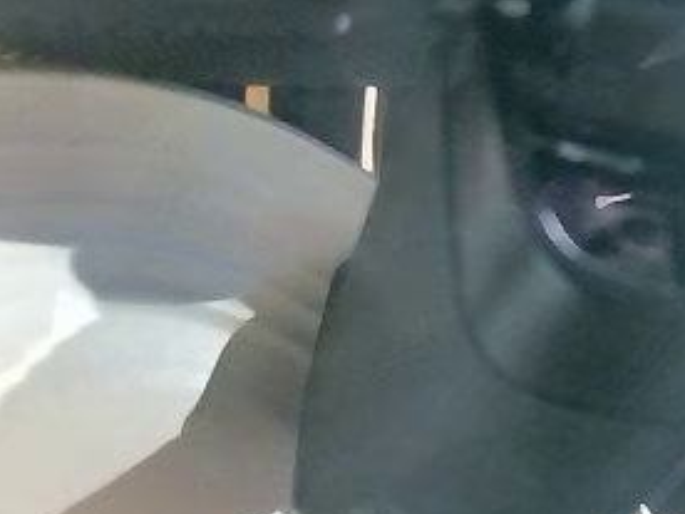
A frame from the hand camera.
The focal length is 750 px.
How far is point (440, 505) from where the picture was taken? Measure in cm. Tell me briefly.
It's roughly 7.1 cm from the lens.

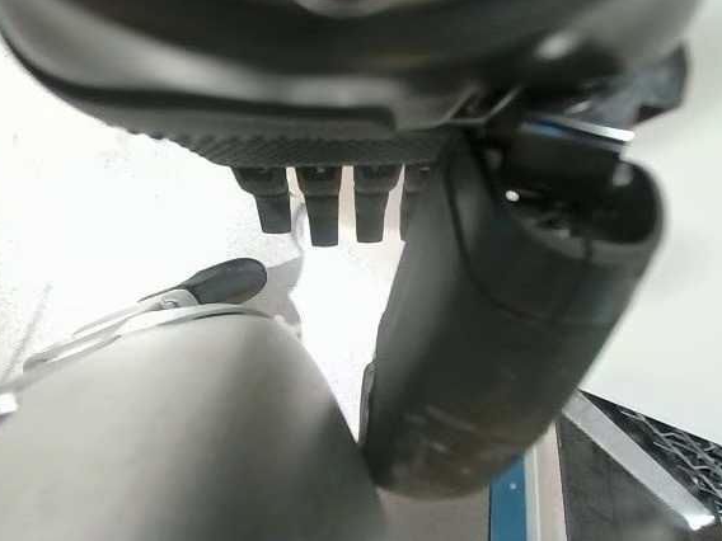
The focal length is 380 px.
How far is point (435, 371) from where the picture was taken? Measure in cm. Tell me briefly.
It's roughly 6.2 cm from the lens.

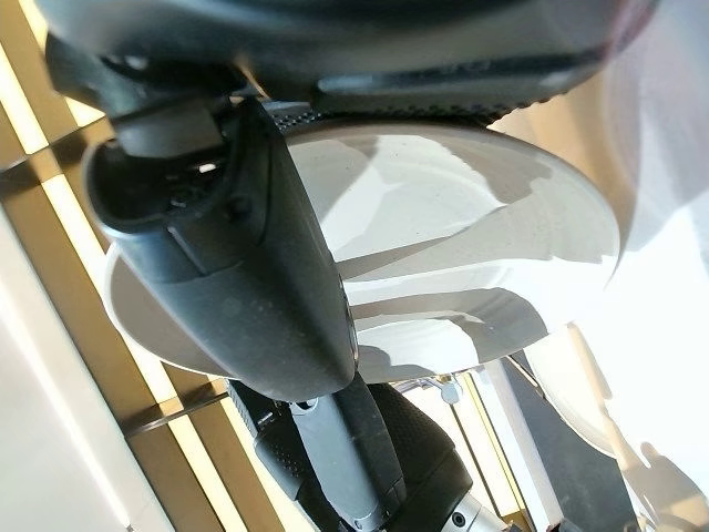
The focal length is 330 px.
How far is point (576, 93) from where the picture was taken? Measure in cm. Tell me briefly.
It's roughly 12.1 cm from the lens.

